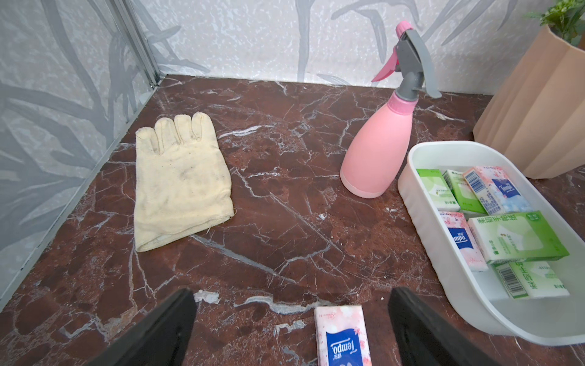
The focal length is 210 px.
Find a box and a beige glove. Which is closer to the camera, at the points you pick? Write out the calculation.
Box: at (512, 237), depth ≈ 25.3 cm
Beige glove: at (183, 181), depth ≈ 33.0 cm
Depths: 25.3 < 33.0
Answer: box
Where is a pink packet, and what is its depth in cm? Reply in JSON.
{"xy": [454, 219], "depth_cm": 28.8}
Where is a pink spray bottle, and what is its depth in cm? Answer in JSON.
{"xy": [376, 151], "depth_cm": 27.5}
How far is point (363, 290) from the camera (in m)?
0.260
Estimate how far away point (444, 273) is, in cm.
25.4
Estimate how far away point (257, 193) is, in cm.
33.3
